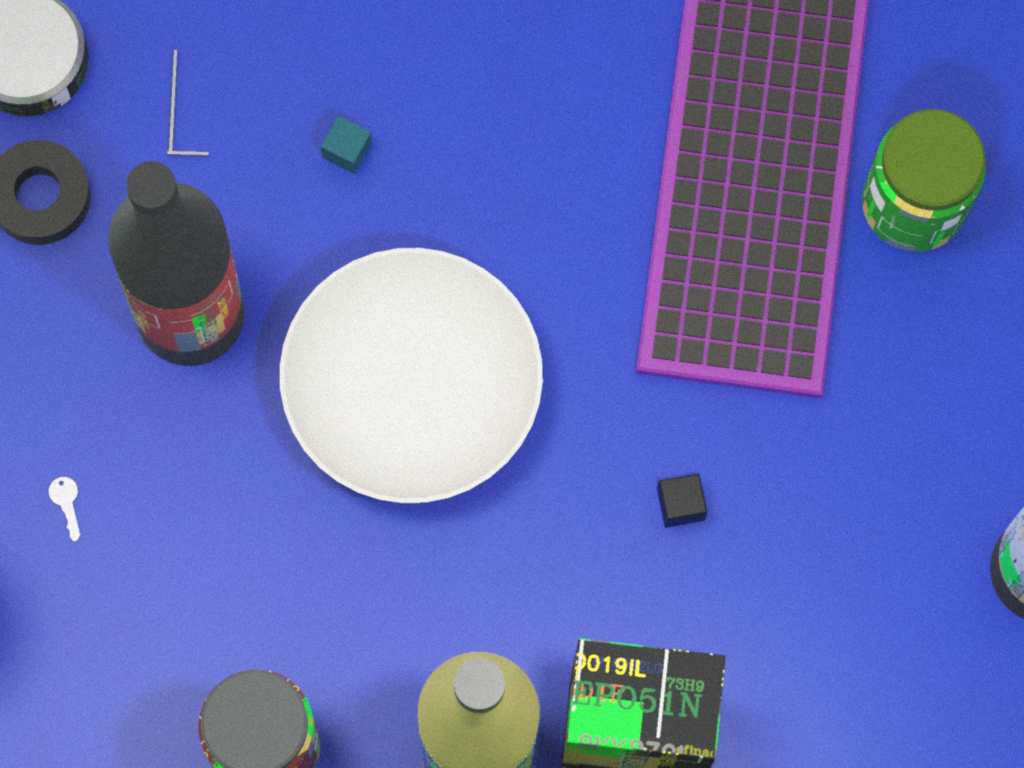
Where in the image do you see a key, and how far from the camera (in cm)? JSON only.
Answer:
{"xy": [65, 502], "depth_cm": 228.0}

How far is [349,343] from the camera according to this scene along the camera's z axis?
230.4cm

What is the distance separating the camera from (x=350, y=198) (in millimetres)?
2339

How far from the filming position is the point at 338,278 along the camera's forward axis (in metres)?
2.275

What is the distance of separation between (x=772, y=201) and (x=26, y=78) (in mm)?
528

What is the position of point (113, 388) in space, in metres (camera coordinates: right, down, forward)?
(-0.276, 0.003, 2.304)

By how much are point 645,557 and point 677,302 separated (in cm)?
17.9

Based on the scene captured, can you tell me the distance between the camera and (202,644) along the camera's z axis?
226.1 centimetres

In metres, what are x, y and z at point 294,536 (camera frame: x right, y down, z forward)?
(-0.149, 0.105, 2.280)

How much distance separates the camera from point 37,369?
2.306m

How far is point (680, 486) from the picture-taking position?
7.427 feet

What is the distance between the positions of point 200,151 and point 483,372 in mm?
257

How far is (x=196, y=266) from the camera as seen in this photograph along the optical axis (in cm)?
211.6

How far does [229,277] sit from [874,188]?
1.470 feet

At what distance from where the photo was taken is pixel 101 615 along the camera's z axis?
2.265 metres
